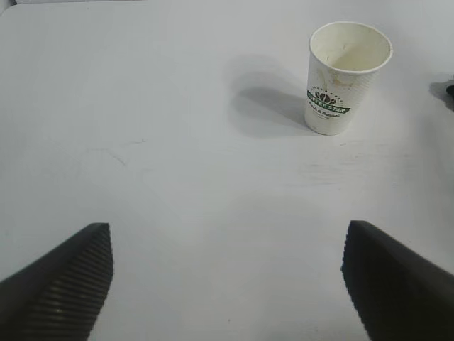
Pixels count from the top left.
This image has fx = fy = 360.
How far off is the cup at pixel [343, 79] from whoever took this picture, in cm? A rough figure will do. about 38cm
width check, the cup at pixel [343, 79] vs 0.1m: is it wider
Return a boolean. false
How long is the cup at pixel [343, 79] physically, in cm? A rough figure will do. about 13cm
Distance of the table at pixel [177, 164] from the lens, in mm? about 441mm
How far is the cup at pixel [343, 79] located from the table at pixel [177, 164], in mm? about 211mm
